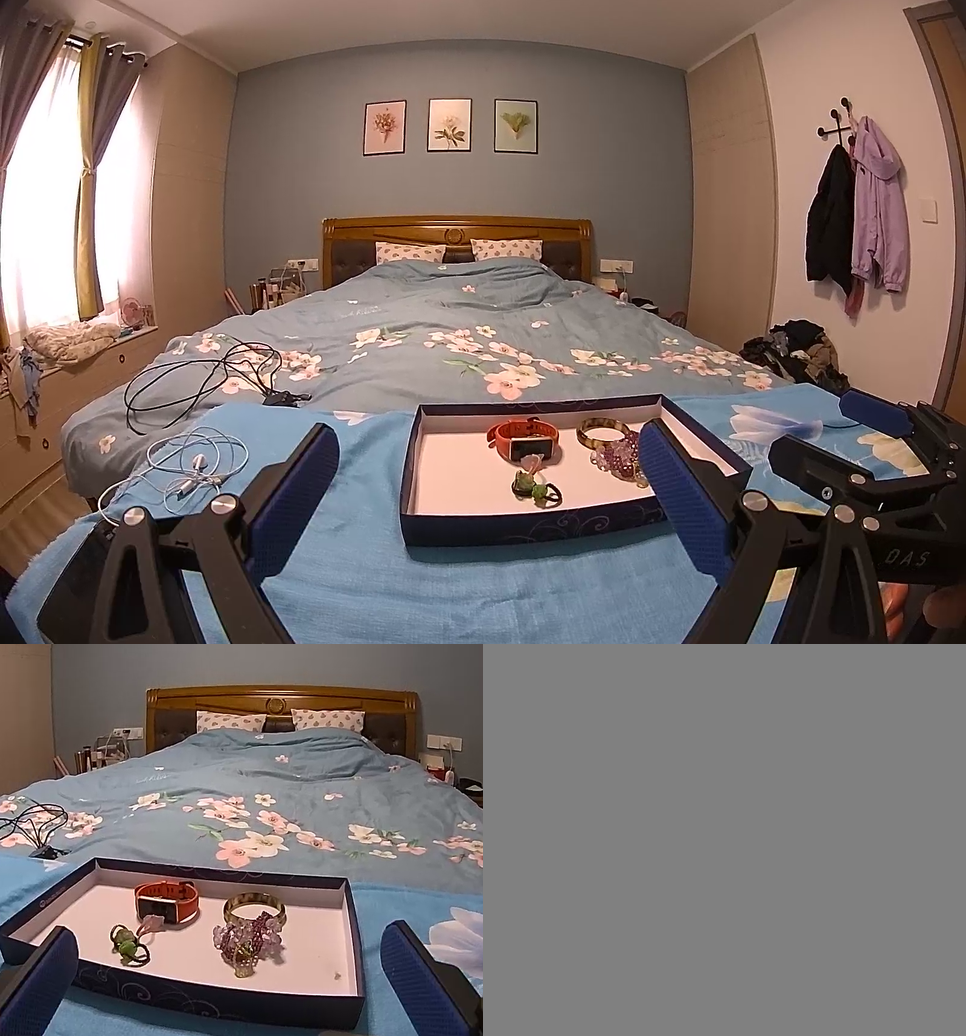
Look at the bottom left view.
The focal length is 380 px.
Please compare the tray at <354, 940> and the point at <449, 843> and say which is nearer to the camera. the tray at <354, 940>
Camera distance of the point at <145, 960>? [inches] 11.6 in
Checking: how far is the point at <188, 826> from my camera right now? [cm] 74.0 cm
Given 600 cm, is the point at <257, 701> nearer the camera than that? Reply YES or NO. YES
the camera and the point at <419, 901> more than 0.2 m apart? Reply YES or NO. YES
